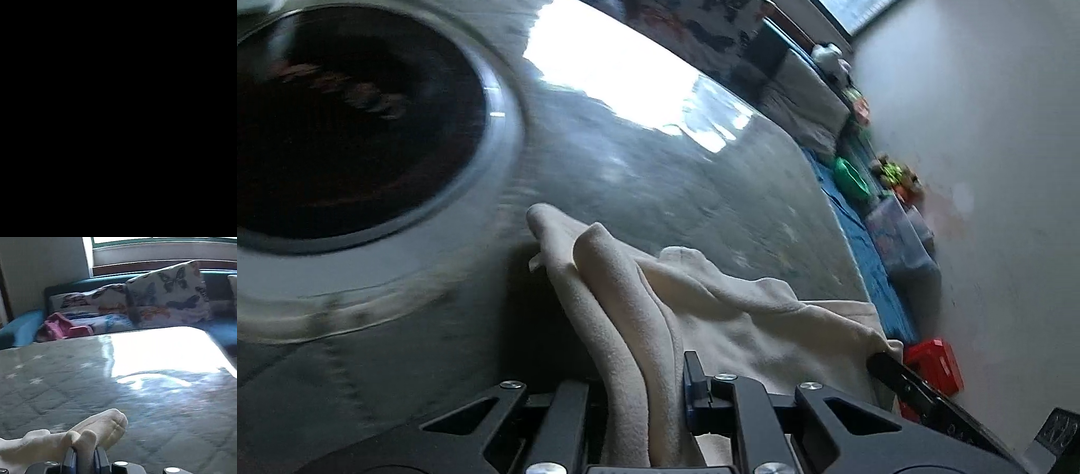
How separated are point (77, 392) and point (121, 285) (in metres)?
1.590

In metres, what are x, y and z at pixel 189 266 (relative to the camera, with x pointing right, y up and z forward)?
(0.573, 0.712, 1.751)

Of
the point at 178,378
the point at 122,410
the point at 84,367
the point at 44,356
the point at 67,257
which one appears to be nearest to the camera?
the point at 122,410

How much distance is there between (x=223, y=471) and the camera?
20.2 cm

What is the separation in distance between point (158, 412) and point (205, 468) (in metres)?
0.107

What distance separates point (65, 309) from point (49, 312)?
159mm

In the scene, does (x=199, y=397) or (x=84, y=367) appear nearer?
(x=199, y=397)

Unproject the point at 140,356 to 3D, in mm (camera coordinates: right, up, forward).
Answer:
(42, -1, 469)

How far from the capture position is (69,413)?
12.56 inches

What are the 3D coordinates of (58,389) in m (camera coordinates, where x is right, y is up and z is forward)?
(-0.100, -0.055, 0.386)

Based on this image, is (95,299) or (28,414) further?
(95,299)

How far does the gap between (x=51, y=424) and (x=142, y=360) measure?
0.222 metres

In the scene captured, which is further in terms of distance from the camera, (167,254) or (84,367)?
(167,254)

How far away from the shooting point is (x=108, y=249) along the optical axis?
2.449m

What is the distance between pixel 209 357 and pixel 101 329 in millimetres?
1258

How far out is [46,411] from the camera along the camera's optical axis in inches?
12.95

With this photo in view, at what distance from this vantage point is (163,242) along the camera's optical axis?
7.911 ft

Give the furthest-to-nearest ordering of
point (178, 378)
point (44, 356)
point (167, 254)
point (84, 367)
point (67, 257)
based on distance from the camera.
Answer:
point (167, 254) → point (67, 257) → point (44, 356) → point (84, 367) → point (178, 378)

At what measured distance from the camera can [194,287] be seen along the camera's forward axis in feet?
5.816

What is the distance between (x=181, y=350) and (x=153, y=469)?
30.5 cm

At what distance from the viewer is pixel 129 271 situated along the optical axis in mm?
2237

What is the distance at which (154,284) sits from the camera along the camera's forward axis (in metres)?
1.789

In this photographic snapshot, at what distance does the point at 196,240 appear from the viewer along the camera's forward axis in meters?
2.475
